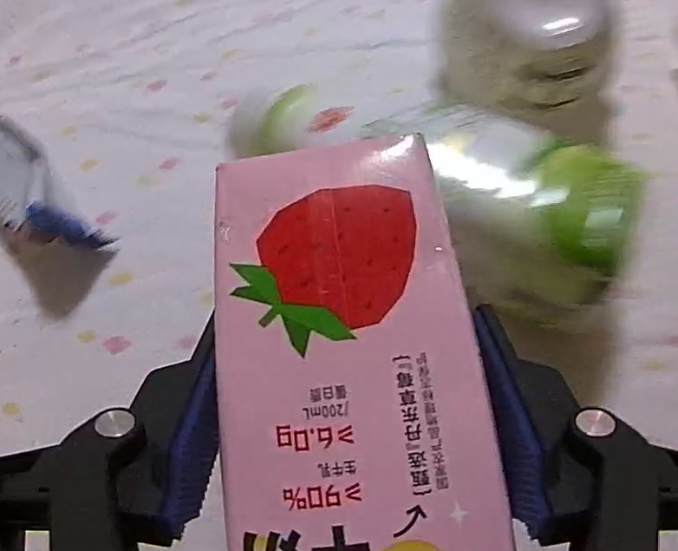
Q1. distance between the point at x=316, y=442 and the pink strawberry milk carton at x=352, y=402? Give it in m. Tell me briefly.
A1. 0.010m

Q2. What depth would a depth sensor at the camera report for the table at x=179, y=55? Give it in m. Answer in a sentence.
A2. Its depth is about 0.272m.

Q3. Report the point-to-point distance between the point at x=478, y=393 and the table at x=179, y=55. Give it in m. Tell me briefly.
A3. 0.257m or so.

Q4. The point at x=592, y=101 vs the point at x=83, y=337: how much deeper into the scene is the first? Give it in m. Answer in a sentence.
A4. Depth difference is 0.045m.

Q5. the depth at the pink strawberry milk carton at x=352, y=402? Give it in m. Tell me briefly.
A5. About 0.093m from the camera.

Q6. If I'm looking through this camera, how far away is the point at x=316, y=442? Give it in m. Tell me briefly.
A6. Maybe 0.090m.

